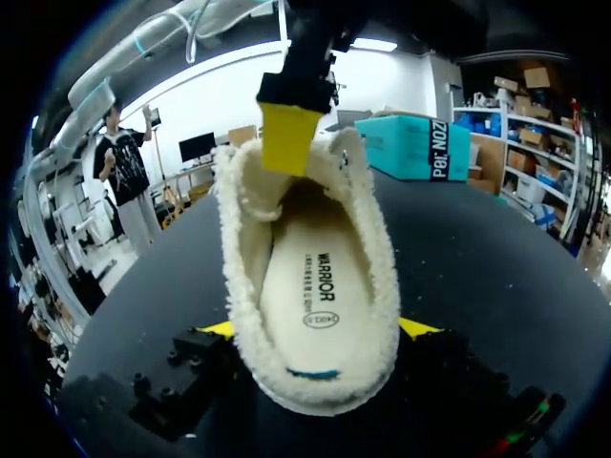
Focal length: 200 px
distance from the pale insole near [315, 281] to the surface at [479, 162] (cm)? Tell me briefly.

distance from the pale insole near [315, 281] to the surface at [479, 162] is roughly 235.8 cm

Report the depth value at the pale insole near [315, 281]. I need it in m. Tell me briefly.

The camera sees the pale insole near [315, 281] at a depth of 0.114 m.

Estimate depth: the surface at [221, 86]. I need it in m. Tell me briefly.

The distance between the lens and the surface at [221, 86] is 2.368 m.

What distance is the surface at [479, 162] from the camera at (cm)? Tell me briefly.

Seen from the camera, the surface at [479, 162] lies at a depth of 147.6 cm.

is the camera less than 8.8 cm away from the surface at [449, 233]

no

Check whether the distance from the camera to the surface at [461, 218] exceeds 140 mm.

yes

